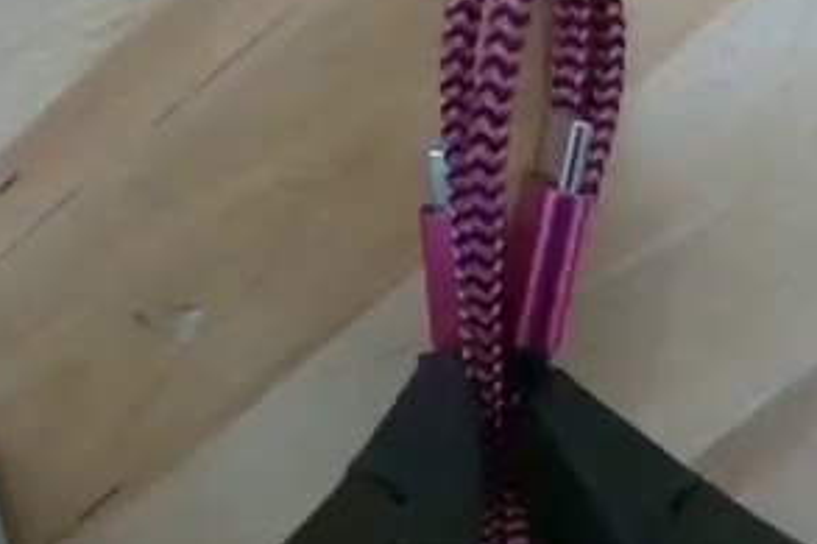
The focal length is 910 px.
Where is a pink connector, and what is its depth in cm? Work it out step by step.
Position in the image: (550, 213)
Edges: (523, 350), (572, 121)
Size in the image = √((572 − 523)² + (350 − 121)²) = 234 px
Physical size ≈ 2.7 cm
Distance = focal length × physical size / size in the image = 910 × 2.7 / 234 = 10.5 cm
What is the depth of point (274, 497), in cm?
11.9
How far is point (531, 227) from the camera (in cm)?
10.5
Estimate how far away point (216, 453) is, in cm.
11.7
